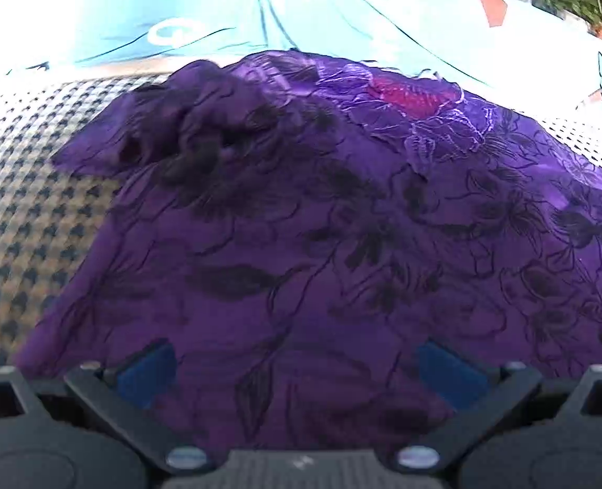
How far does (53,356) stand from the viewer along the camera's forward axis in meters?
0.172

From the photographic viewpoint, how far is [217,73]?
0.279 metres

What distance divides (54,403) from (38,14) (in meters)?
0.562

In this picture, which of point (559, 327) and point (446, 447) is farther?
point (559, 327)

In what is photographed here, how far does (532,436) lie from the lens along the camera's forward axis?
0.057m

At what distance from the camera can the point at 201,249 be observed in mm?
245

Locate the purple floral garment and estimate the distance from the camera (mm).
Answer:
(346, 246), 257 mm

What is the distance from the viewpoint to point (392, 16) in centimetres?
46.0

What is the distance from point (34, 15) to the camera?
379mm

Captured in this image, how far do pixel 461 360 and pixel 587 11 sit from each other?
1953 millimetres

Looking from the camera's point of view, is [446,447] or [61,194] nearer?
[446,447]

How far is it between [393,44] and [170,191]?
1.288 ft

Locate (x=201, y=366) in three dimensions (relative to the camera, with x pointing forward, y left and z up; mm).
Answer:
(186, 50, -61)

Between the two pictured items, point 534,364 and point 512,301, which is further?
point 512,301

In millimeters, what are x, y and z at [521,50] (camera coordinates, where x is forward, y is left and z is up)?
(498, -352, 313)

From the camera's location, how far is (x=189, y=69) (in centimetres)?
31.4

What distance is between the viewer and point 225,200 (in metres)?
0.278

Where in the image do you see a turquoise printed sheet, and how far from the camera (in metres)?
(199,15), 0.429 metres

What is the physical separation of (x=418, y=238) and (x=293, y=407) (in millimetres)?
157
